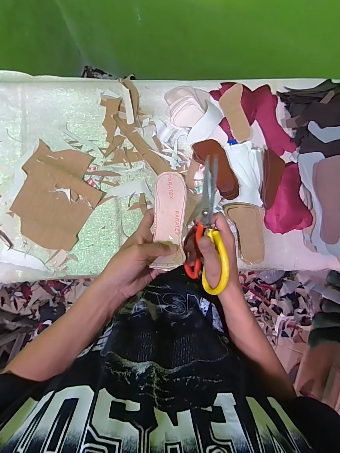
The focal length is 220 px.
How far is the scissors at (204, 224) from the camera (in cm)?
34.0
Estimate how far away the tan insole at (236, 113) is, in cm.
67.4
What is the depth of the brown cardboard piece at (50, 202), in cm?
66.0
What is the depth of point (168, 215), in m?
0.300
